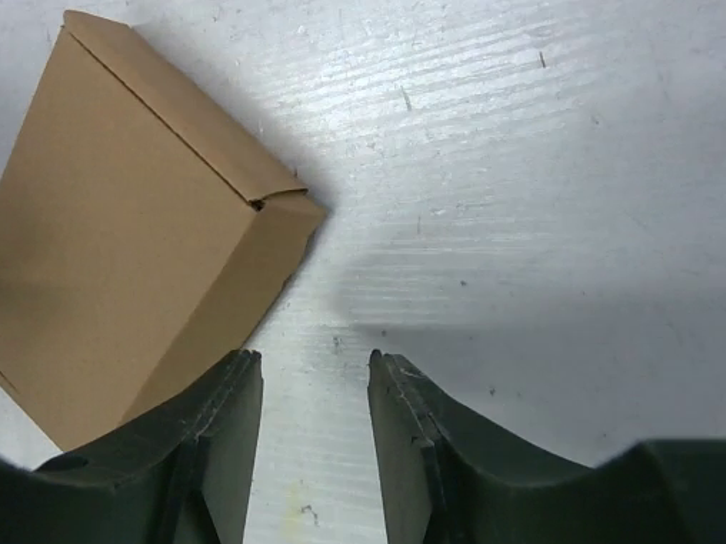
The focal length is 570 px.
Tell me whether the box at pixel (143, 236) sits left of the fingers. Write 1 for yes and 0 for no. 1
Does the TCP fall short of the box at pixel (143, 236) after 5.6 centimetres along its heading? Write 1 for yes and 0 for no. 0
